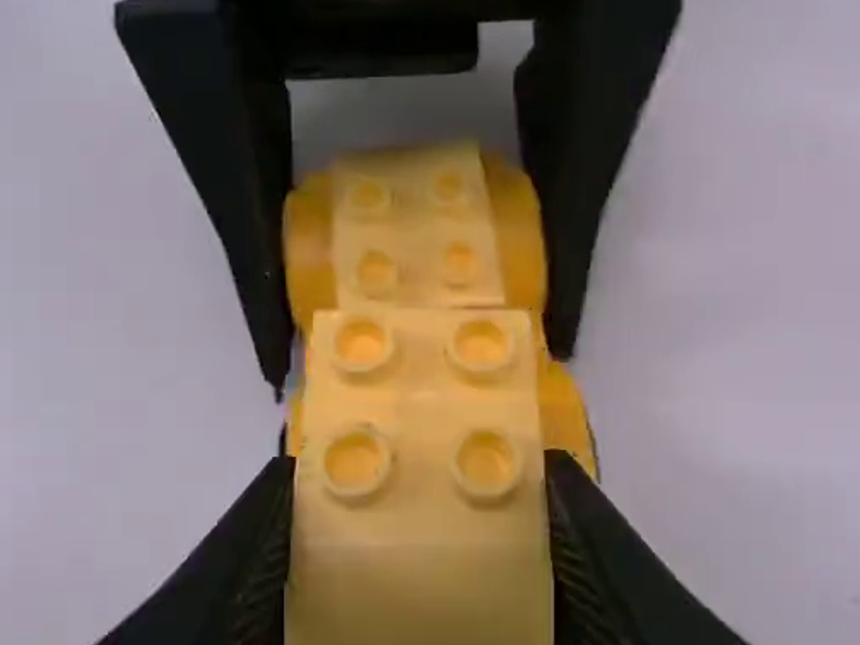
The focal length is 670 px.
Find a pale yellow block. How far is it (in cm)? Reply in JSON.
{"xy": [419, 507], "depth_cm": 8.1}
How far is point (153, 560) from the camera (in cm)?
14.4
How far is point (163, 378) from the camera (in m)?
0.163
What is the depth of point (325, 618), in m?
0.078
